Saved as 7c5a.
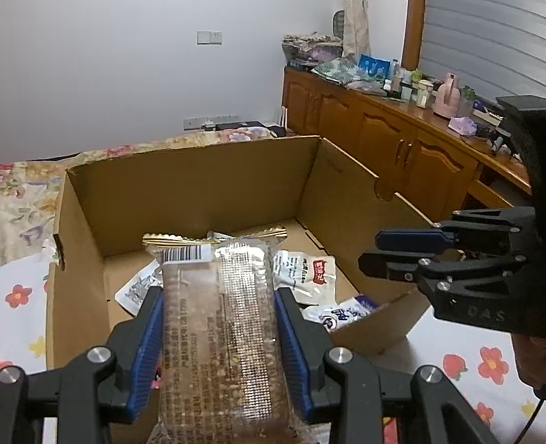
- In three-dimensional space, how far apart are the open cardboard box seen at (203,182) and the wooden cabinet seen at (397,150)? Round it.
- 1.4 metres
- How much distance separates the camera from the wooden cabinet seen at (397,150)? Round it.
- 1.5 metres
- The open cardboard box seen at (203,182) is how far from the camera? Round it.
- 0.3 metres
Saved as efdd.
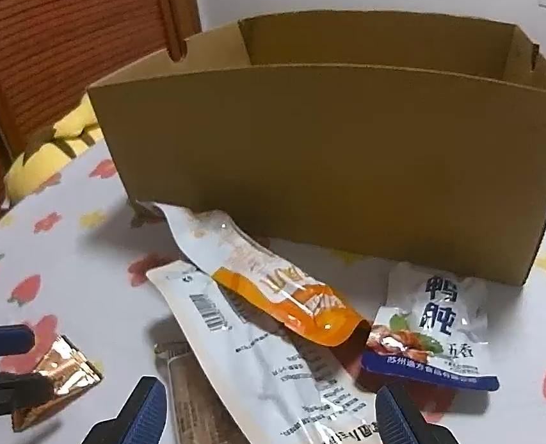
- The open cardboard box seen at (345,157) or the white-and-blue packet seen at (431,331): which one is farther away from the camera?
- The open cardboard box
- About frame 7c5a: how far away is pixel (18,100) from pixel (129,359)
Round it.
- 2.1 metres
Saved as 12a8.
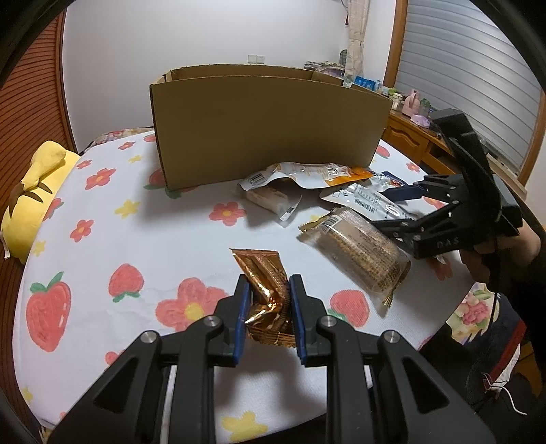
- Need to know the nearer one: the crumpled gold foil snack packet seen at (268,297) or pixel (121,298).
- The crumpled gold foil snack packet seen at (268,297)
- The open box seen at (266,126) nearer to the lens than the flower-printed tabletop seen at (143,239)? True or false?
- False
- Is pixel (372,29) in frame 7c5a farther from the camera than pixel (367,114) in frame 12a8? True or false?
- True
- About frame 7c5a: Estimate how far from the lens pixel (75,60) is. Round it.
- 1.4 metres
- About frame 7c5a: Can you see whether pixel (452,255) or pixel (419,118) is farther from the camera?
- Pixel (419,118)
